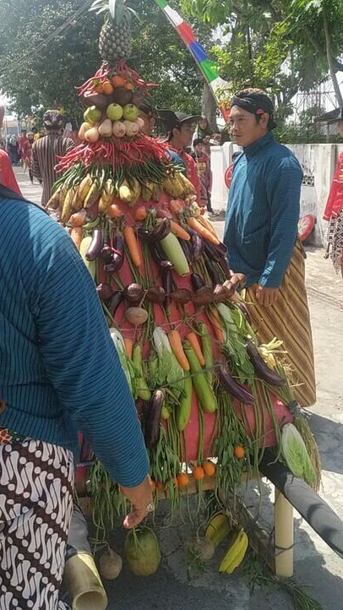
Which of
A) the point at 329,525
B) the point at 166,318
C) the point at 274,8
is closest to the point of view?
the point at 329,525

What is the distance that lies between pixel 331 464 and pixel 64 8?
720 inches

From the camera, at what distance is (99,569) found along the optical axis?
2.26 metres

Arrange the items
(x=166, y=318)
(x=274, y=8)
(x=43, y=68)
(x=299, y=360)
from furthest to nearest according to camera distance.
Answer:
(x=43, y=68) > (x=274, y=8) > (x=299, y=360) > (x=166, y=318)

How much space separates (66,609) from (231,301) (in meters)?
1.22

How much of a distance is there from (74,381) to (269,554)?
1455mm

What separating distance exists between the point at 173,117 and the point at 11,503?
4120 mm

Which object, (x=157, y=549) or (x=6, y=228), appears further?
(x=157, y=549)

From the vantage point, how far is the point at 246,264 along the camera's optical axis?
3.41 meters

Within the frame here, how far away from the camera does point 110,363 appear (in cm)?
131

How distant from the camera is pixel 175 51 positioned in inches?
706

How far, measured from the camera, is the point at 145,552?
2.23m

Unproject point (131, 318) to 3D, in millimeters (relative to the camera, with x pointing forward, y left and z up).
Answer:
(2158, 144, -46)

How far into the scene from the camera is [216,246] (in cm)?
245

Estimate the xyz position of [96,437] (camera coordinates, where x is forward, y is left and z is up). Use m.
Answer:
(1.33, 0.16, -0.29)

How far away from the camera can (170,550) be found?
2.53 m

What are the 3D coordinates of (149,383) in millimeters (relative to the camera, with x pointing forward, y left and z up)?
(2116, 78, -274)

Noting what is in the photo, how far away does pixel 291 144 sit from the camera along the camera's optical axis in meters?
10.5

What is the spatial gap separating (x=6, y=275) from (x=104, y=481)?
101cm

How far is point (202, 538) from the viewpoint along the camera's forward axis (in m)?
2.42

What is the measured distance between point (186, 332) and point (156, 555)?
2.71ft

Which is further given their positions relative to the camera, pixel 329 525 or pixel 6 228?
pixel 329 525

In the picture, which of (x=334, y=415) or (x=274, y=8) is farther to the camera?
(x=274, y=8)
